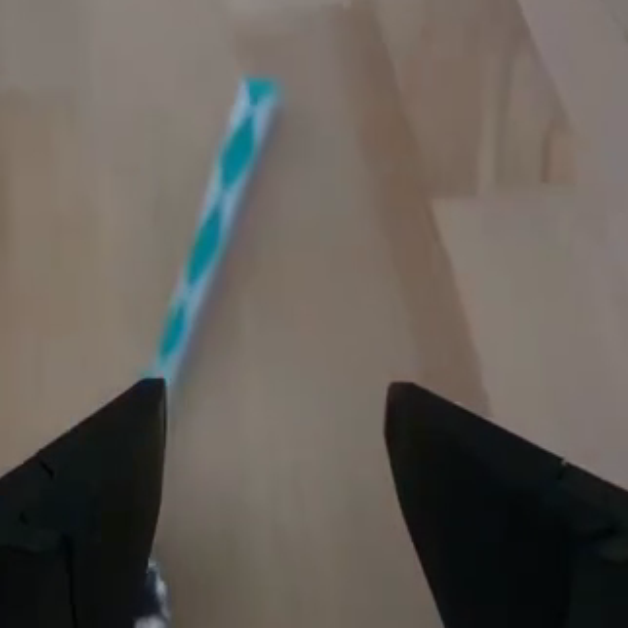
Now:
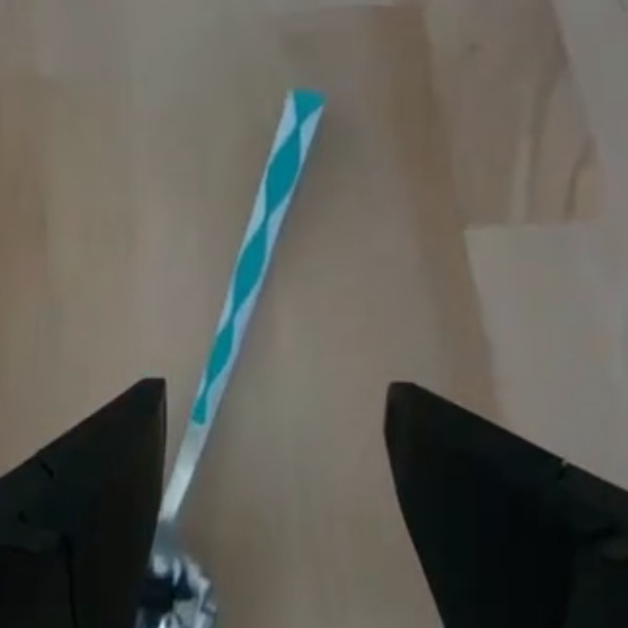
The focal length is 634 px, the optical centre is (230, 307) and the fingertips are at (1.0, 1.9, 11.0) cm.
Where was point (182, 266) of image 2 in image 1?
[134, 253]
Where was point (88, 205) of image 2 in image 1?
[44, 205]
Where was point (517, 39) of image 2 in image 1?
[475, 25]
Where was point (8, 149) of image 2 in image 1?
out of view
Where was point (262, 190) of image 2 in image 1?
[216, 171]
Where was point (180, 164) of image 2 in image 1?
[133, 160]
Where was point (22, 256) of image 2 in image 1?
out of view
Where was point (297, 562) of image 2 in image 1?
[263, 558]
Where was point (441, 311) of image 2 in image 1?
[411, 283]
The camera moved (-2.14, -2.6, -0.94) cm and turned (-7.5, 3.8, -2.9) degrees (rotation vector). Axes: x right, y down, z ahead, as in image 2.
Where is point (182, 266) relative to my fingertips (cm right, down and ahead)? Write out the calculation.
Same point in image 1: (134, 253)
Lens distortion: small
Without the rotation = (134, 253) rotated by (7.5, -3.8, 2.9) degrees = (93, 161)
Shift in y = 161 - 266 = -105 px
Pixels from centre = 161 - 307 = -146 px
Depth = (focal length * move down - pixels from centre * move ahead) / shift = (634 * (-2.6) - (-146) * (-0.94)) / (-105) = (-1648.4 - 137.24) / (-105) = -1785.64 / (-105) = 17.0 cm
Right of the camera = (x - centre x) * depth / focal length = (182 - 230) * 17.0 / 634 = -1.3 cm
Down from the camera = (y - centre y) * depth / focal length = (266 - 307) * 17.0 / 634 = -1.1 cm
From the fingertips = (right, down, depth) - fingertips = (-1.3, -1.1, 17.0) - (1.0, 1.9, 11.0) = (-2.3, -3.0, 6.0) cm
Between the fingers? no
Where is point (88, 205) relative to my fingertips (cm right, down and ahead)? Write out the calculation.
Same point in image 1: (44, 205)
Lens distortion: small
Without the rotation = (44, 205) rotated by (7.5, -3.8, 2.9) degrees = (-2, 103)
Shift in y = 103 - 205 = -102 px
Pixels from centre = 103 - 307 = -204 px
Depth = (focal length * move down - pixels from centre * move ahead) / shift = (634 * (-2.6) - (-204) * (-0.94)) / (-102) = (-1648.4 - 191.76) / (-102) = -1840.16 / (-102) = 18.0 cm
Right of the camera = (x - centre x) * depth / focal length = (88 - 230) * 18.0 / 634 = -4.0 cm
Down from the camera = (y - centre y) * depth / focal length = (205 - 307) * 18.0 / 634 = -2.9 cm
From the fingertips = (right, down, depth) - fingertips = (-4.0, -2.9, 18.0) - (1.0, 1.9, 11.0) = (-5.0, -4.8, 7.0) cm
Between the fingers? no
